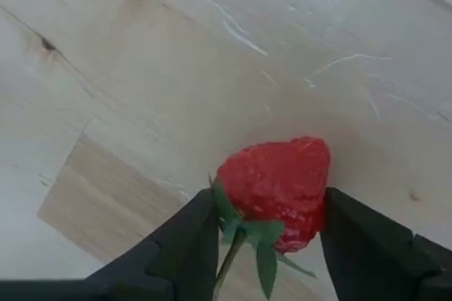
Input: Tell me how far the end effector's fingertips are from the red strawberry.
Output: It's 1.4 cm.
